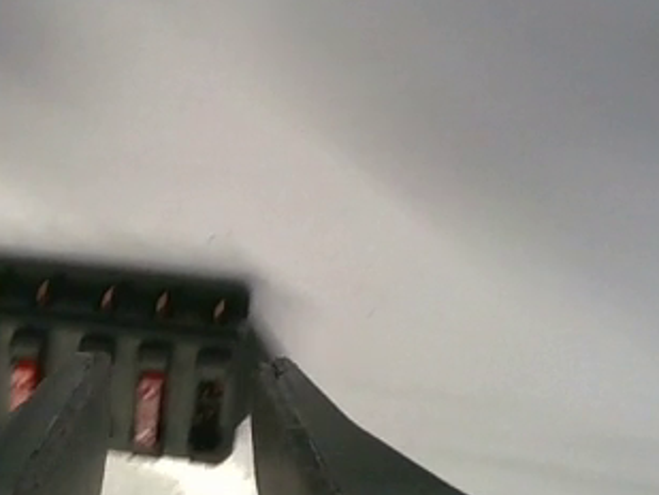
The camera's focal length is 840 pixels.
The estimated depth of the spot at (71, 380) from the camera is 119 millimetres.
Relative to the camera, the spot at (231, 99) sits at a depth of 220 millimetres.
The distance from the camera to the spot at (205, 429) is 215 millimetres.
In terms of distance to the camera, between the spot at (84, 427) and the spot at (161, 3) the larger belongs to the spot at (161, 3).
Seen from the camera, the spot at (186, 478) lies at a depth of 250 millimetres.
Along the camera's viewing axis, the spot at (167, 246) is 230 millimetres out.
